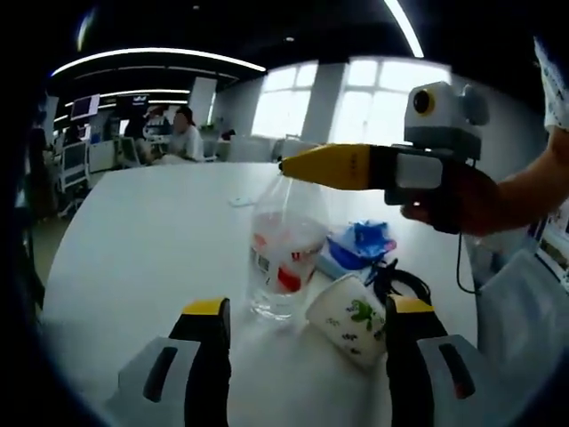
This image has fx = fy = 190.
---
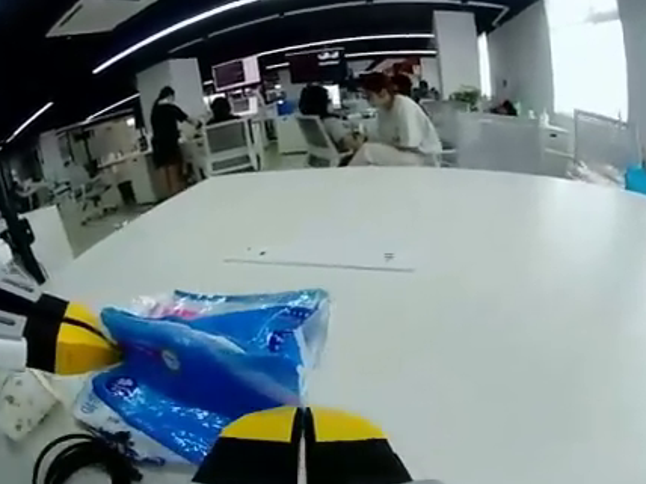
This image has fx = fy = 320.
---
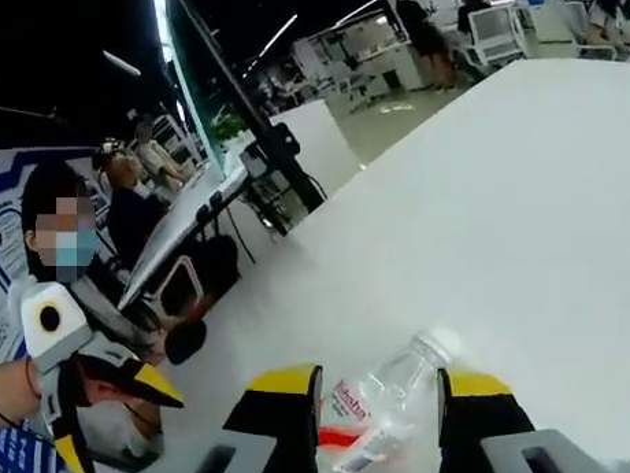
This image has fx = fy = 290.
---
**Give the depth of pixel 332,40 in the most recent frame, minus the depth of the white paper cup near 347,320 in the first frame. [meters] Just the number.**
4.29

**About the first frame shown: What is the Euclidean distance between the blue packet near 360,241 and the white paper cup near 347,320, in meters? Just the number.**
0.22

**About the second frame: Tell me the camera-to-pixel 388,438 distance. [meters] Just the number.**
0.21

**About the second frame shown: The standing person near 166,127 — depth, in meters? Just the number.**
3.17

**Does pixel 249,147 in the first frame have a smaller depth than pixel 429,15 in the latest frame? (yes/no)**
Yes

